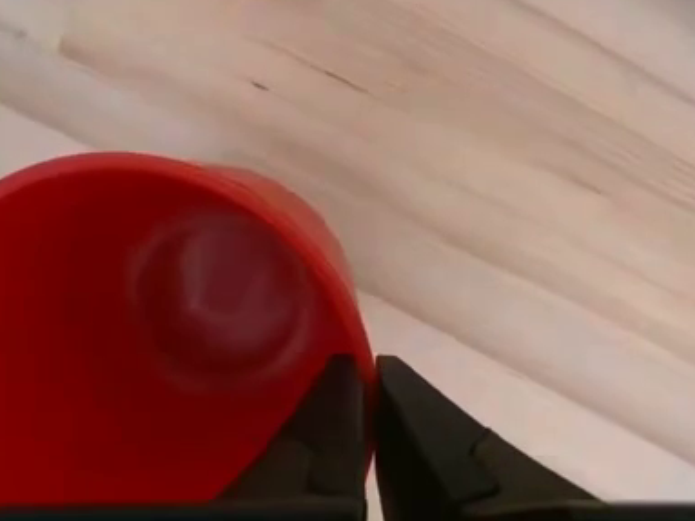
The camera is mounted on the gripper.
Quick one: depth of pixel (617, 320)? Approx. 19.3cm
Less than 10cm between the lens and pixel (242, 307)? No
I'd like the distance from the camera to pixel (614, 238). Approx. 19.0cm
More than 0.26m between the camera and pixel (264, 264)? No
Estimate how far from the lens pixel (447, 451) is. Approx. 7.0cm
